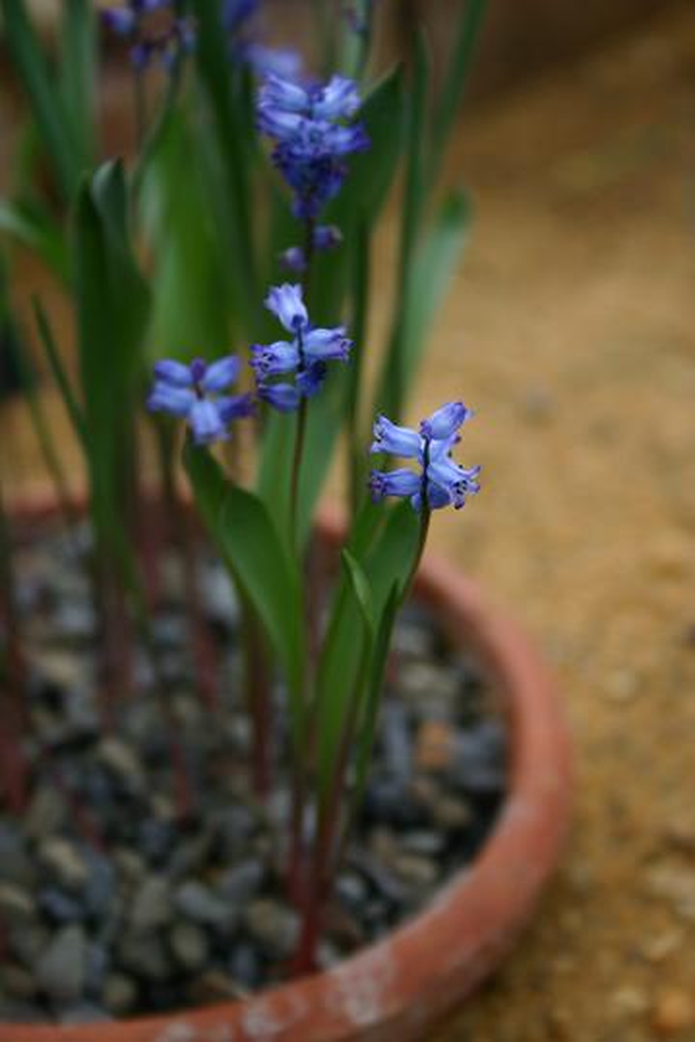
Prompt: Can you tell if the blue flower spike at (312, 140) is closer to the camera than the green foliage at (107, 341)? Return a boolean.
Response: True

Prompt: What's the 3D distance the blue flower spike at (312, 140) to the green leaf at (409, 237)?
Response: That's roughly 10.1 cm.

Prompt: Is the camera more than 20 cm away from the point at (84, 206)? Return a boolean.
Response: True

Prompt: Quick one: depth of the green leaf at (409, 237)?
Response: The green leaf at (409, 237) sits about 52.8 cm away.

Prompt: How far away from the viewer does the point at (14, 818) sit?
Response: Around 56.7 cm.

